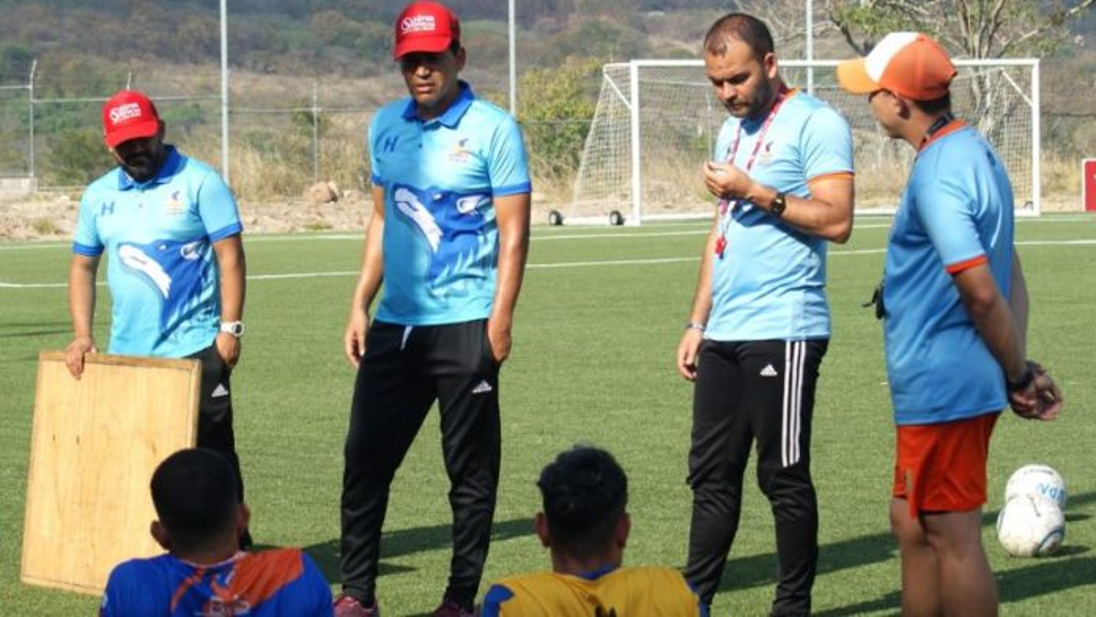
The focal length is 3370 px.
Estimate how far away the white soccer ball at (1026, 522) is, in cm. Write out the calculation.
Edges: (995, 526), (1065, 526)
Real span: about 26.1 cm
Span in the image = 1065 - 995 = 70 px
Distance from the camera = focal length * real span / span in the image = 3370 * 26.1 / 70 = 1256.5 cm
